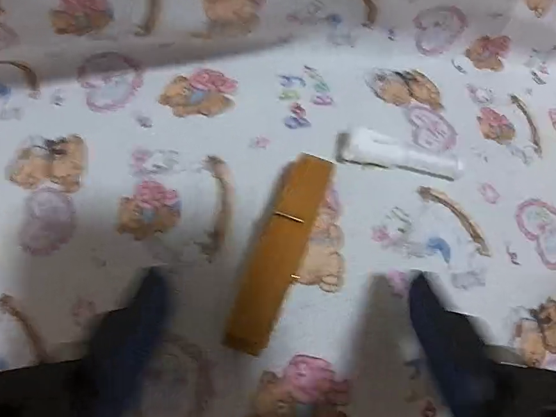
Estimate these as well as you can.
If the wooden clothespin @ (x=277, y=257) were mistakenly moved to exactly where the small white tube @ (x=366, y=147) is, would it shift to the right or left? -> Right
Consider two statements: the small white tube @ (x=366, y=147) is to the right of the wooden clothespin @ (x=277, y=257), and the small white tube @ (x=366, y=147) is to the left of the wooden clothespin @ (x=277, y=257). Which statement holds, the second claim or the first claim? -> The first claim
